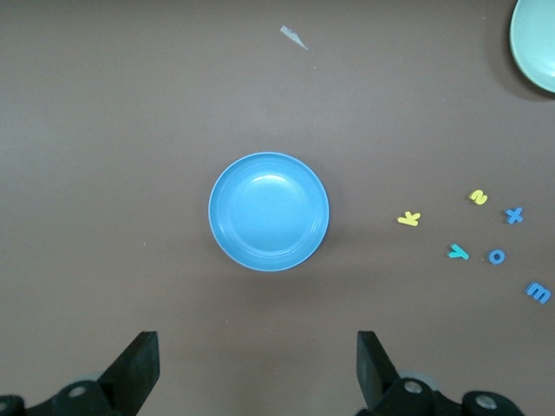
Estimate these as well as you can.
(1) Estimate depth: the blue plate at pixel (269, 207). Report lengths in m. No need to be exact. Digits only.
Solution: 0.57
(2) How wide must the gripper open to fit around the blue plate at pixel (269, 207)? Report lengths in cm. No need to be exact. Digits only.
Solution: 20
